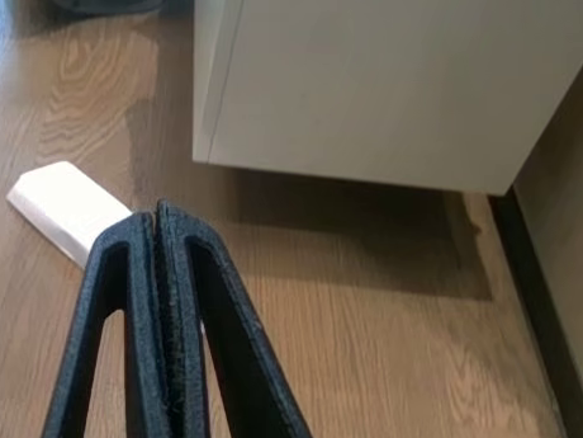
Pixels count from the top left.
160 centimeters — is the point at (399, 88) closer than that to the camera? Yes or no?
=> Yes
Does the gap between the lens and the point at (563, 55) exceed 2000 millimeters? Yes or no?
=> No
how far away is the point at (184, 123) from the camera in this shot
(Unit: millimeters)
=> 1201 millimeters or so.
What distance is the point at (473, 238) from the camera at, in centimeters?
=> The point at (473, 238) sits about 117.5 centimeters away.
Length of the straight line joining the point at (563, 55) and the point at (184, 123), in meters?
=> Around 0.502 meters.
